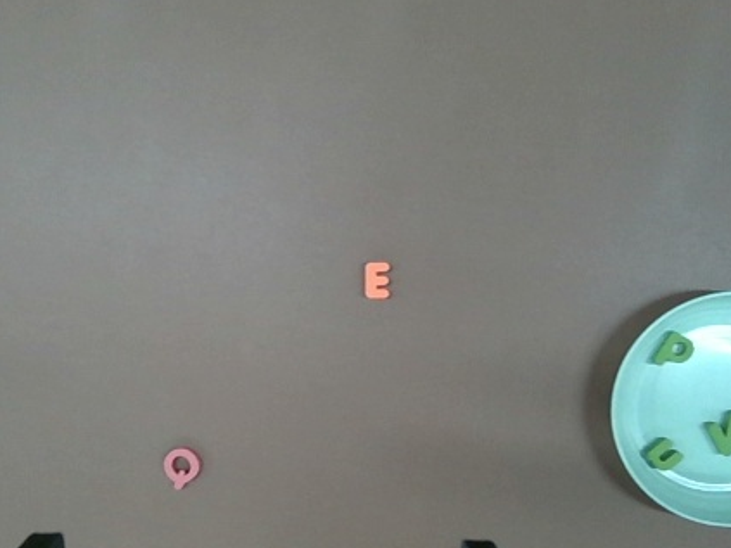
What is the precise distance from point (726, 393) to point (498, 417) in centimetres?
19.3

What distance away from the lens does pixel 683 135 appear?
601mm

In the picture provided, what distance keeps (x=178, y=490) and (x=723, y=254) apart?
525mm

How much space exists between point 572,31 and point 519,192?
14.3 cm

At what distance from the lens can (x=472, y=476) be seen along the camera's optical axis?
1.969 feet

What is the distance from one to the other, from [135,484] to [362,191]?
1.126ft

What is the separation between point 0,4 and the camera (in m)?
0.60

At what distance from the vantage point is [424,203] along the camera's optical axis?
60.1cm

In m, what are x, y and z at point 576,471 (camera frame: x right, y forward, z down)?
(0.186, 0.600, 0.175)

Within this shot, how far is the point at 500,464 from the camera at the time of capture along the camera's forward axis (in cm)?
60.0

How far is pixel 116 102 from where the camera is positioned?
60.2 cm

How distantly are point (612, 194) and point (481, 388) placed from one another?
20.1cm

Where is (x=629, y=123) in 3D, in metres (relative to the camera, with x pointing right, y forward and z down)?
(0.224, 0.601, -0.127)

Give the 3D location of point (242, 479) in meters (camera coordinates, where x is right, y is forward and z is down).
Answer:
(-0.113, 0.601, 0.190)

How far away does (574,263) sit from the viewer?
0.60m

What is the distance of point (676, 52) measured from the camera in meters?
0.60

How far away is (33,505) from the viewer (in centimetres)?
60.0

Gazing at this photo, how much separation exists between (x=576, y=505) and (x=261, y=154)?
42.0cm
